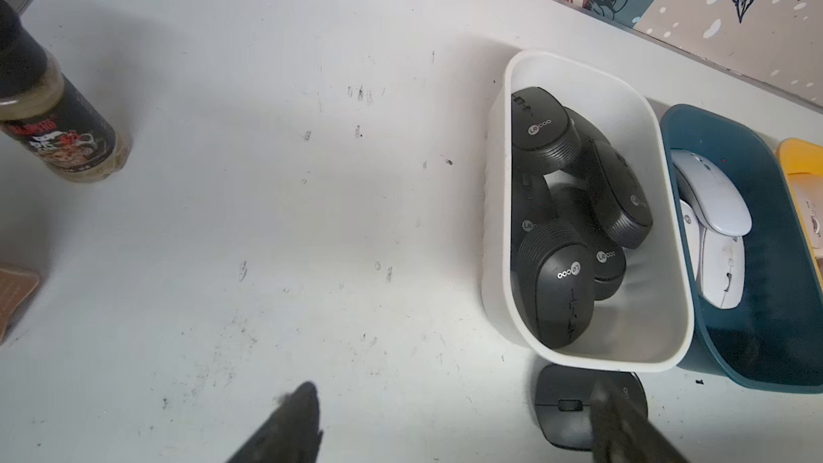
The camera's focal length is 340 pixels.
To fix the centring error on the black mouse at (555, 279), should the camera be rotated right or left?
=> right
Hit the black mouse sideways toward the farthest side edge of the frame. Which way is that, right or left?
=> left
